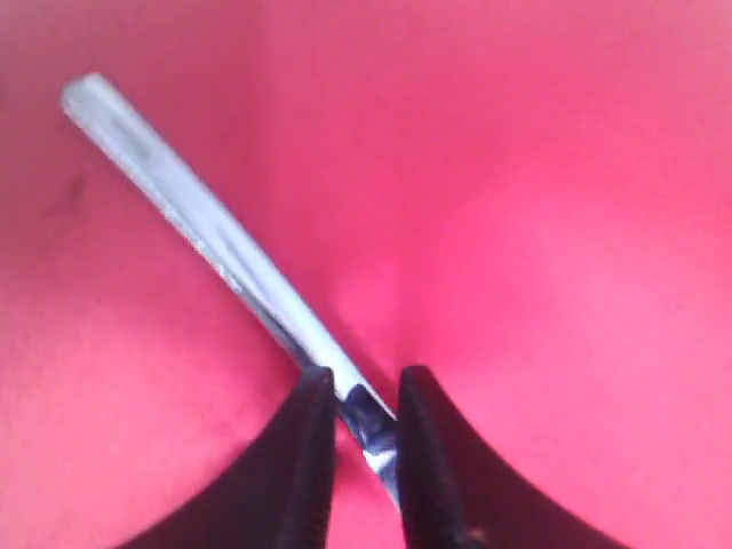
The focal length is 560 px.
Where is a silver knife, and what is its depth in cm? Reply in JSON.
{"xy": [93, 103], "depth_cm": 11.4}
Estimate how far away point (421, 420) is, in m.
0.093
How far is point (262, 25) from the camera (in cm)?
12.7
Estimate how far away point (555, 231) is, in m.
0.134
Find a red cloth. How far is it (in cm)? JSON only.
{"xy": [486, 183], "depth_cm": 13.2}
